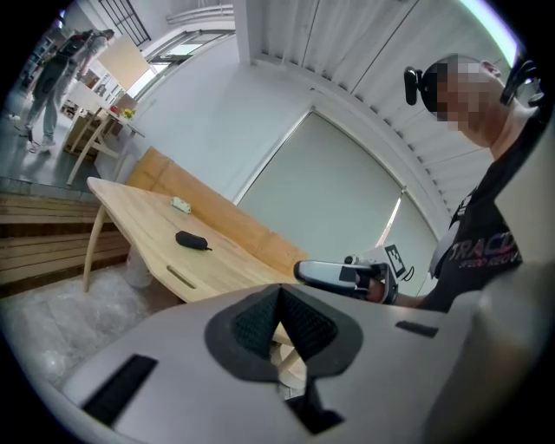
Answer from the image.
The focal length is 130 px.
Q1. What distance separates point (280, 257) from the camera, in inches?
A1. 43.3 inches

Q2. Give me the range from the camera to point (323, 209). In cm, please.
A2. 135.1 centimeters

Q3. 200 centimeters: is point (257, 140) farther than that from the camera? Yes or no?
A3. no

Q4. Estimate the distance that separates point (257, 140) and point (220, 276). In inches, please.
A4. 47.0 inches

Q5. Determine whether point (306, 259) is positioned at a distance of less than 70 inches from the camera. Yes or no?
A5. yes

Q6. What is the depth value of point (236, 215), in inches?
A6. 42.1 inches

